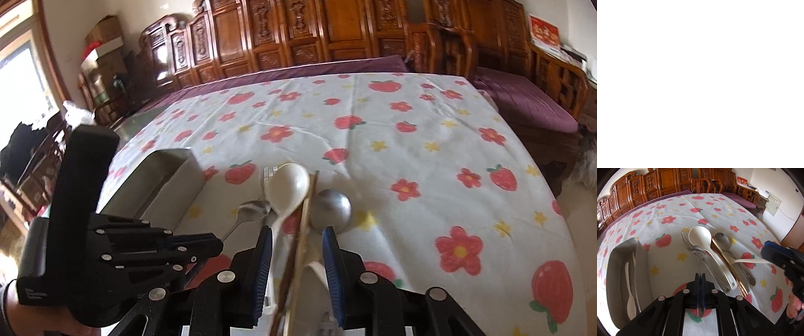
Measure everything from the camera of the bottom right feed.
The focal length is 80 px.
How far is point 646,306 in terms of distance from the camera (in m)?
0.09

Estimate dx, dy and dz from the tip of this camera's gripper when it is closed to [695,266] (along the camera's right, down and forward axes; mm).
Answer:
(-9, -12, 39)

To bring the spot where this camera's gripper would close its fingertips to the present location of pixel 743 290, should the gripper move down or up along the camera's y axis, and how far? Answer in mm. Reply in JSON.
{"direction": "down", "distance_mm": 39}

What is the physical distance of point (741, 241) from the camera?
0.22 meters

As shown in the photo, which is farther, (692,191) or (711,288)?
(692,191)

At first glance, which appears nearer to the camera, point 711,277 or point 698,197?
point 711,277

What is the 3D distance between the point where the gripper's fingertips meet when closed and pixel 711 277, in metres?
0.04

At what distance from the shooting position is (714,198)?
407 mm

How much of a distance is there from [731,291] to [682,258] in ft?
0.43

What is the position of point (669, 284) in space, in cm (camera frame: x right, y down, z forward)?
(-6.2, 5.8, 14.6)

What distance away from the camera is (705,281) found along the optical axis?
0.316ft

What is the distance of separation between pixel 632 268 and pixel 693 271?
6.49 inches

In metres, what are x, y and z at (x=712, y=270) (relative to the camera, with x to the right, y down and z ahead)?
(0.026, 0.031, 0.167)

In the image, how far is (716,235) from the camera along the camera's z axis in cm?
19.8

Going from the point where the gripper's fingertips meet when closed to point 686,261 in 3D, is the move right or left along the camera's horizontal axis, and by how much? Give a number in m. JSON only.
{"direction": "left", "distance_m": 0.030}

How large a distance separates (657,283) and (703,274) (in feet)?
0.35

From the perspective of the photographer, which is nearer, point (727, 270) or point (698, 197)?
point (727, 270)

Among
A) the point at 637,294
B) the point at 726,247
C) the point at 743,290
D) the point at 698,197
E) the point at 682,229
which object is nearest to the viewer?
the point at 637,294

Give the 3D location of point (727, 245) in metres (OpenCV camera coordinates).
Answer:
(0.071, -0.028, 0.199)

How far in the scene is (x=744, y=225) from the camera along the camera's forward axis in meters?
0.27

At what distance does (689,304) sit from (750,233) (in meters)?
0.29

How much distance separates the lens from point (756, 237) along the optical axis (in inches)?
9.40

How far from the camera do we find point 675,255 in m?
0.18

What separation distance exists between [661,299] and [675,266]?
10.7 centimetres

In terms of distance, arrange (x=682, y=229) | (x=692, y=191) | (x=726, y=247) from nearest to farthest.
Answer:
(x=726, y=247), (x=682, y=229), (x=692, y=191)

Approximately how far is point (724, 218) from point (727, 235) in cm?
10.5

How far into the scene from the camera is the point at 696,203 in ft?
1.12
